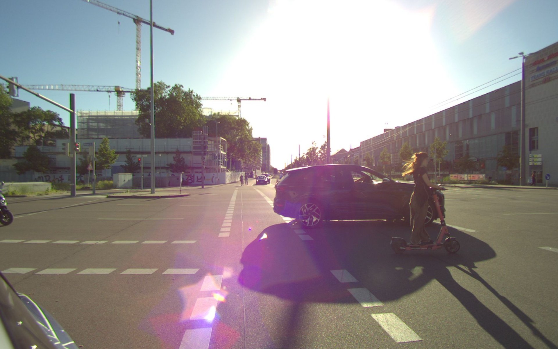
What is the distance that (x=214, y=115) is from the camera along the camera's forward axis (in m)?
76.8

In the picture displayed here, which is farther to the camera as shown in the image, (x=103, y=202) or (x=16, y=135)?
(x=16, y=135)

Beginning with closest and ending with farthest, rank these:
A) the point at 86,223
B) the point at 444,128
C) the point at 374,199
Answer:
the point at 374,199 < the point at 86,223 < the point at 444,128

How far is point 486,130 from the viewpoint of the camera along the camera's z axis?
58285mm

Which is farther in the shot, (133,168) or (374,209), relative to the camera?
(133,168)

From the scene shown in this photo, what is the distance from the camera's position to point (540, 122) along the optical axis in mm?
46302

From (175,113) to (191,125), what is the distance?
4.12m

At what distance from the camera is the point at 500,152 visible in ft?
180

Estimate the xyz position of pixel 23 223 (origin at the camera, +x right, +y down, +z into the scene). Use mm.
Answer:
(-7703, 1485, 8890)

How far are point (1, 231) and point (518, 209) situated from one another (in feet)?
51.5

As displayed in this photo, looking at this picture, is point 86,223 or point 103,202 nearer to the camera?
point 86,223

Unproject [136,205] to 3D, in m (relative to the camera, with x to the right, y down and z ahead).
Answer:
(-6.43, 1.43, 13.44)

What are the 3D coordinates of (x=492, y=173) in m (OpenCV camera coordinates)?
(42.78, -0.08, 56.99)

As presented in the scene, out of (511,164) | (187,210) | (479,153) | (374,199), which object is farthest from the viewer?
(479,153)

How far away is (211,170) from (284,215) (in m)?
53.9

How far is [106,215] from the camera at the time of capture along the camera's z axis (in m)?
10.4

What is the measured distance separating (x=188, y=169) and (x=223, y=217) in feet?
158

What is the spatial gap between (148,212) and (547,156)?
5839 centimetres

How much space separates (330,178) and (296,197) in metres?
1.70

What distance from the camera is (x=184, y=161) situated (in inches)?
2177

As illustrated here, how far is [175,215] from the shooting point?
10.4 m

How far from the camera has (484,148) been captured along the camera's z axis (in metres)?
59.1

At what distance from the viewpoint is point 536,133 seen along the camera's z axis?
156 feet
